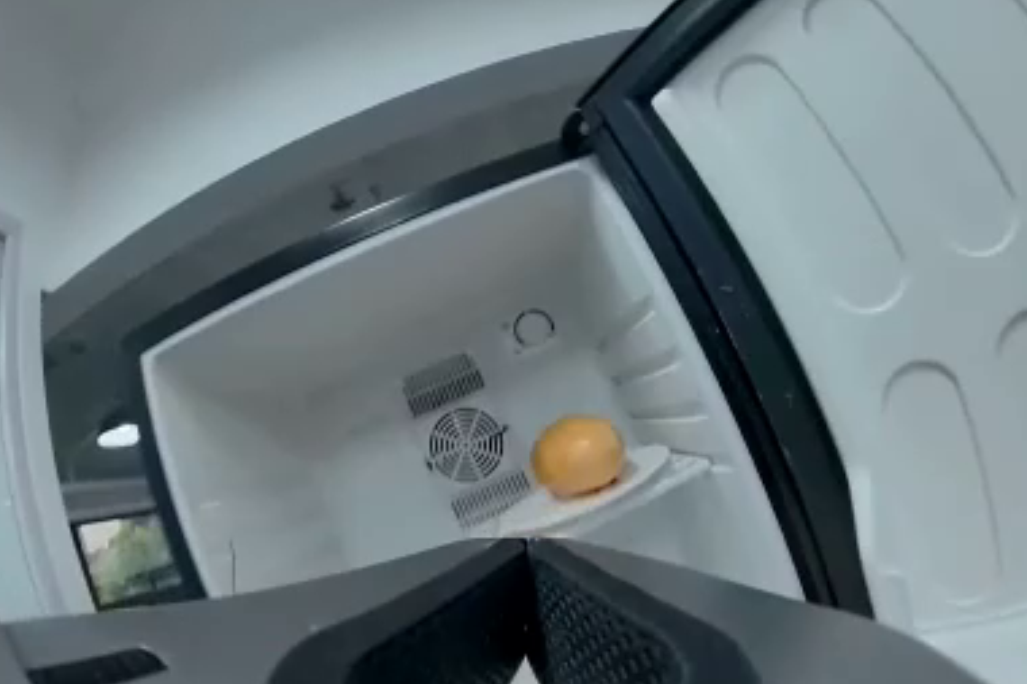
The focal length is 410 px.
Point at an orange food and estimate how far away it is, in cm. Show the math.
Location: (582, 452)
Edge pixels: (533, 458), (622, 458)
Span in pixels = 622 − 533 = 89 px
Physical span ≈ 7.4 cm
Distance = focal length × physical span ÷ span in pixels = 410 × 7.4 ÷ 89 = 34.1 cm
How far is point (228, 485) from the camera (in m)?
0.280
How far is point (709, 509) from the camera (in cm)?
32.9
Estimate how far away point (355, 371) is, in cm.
42.4
